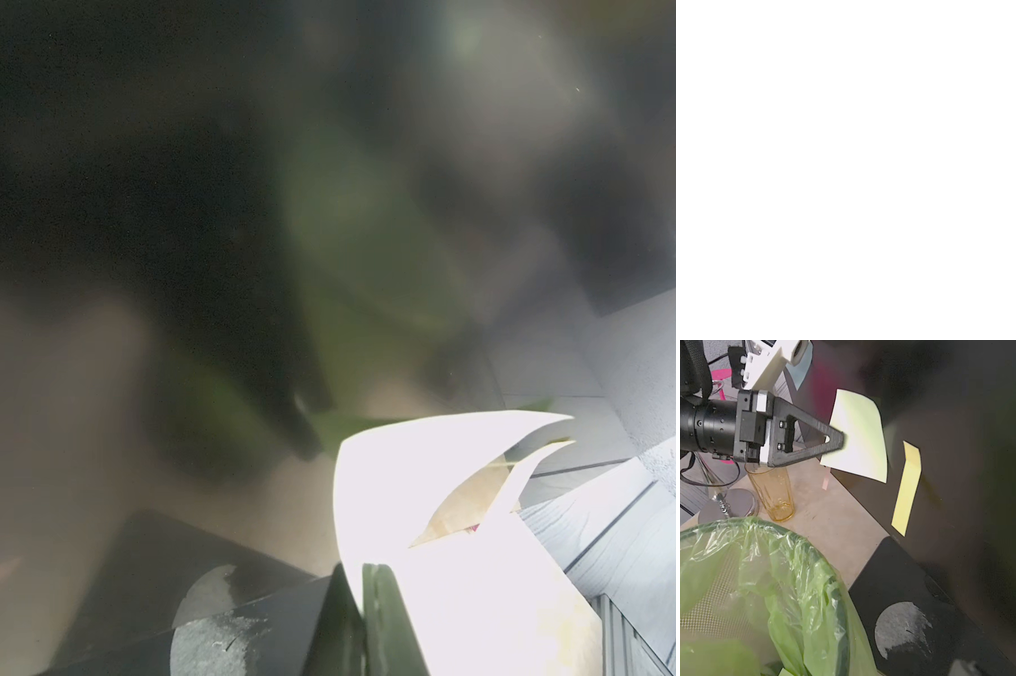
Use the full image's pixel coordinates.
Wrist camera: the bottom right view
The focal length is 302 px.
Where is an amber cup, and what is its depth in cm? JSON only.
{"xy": [772, 493], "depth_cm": 60.9}
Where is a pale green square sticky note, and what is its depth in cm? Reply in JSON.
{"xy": [862, 438], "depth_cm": 29.1}
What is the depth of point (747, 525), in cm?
27.9
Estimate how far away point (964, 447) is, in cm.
17.6
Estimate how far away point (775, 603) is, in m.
0.324
